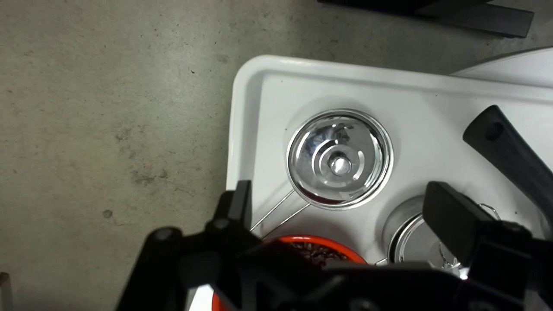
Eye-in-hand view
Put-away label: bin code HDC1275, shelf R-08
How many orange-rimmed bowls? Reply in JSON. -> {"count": 1}
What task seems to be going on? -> Handling metal kitchenware on a tray
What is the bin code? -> HDC1275
Estimate how far from the lens the shiny lidded metal dish near (339, 162) is. -> 28.3 centimeters
Please tell me the depth of the spot at pixel (276, 166) as seen from the camera. -> 31.7 centimeters
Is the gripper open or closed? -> Open
